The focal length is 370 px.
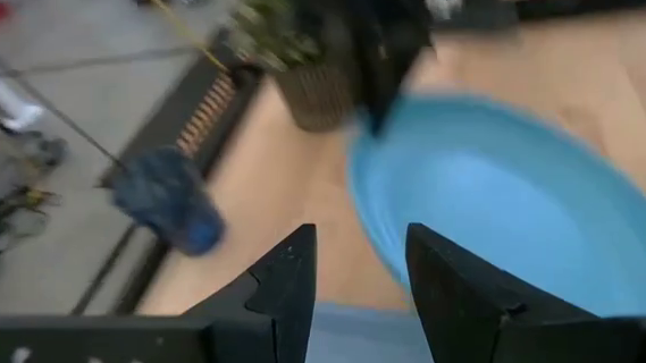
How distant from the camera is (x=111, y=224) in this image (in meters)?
1.81

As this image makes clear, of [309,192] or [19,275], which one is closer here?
[309,192]

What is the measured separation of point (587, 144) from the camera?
1.290 ft

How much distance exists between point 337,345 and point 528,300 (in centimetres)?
29.6

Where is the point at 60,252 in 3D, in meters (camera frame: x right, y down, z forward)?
(-1.266, 0.343, 1.785)

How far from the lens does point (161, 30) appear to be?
10.722ft

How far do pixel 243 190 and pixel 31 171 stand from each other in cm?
248.5

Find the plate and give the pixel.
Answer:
(521, 213)

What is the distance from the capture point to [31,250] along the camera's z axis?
6.111 ft

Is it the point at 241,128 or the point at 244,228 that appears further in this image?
the point at 241,128

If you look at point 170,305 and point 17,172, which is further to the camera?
point 17,172

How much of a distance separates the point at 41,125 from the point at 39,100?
1.510 feet

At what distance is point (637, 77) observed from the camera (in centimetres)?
43.6

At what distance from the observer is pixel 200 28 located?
303.5cm

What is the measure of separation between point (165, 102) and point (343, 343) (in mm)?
2431

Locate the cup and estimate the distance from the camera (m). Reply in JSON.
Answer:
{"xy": [170, 202], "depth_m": 0.378}

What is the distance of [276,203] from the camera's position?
1.520ft

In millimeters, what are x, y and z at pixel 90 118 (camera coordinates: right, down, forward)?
(-1620, -439, 2572)

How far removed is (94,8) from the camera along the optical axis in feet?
13.98

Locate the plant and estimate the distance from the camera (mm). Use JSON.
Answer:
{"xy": [307, 53], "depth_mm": 438}
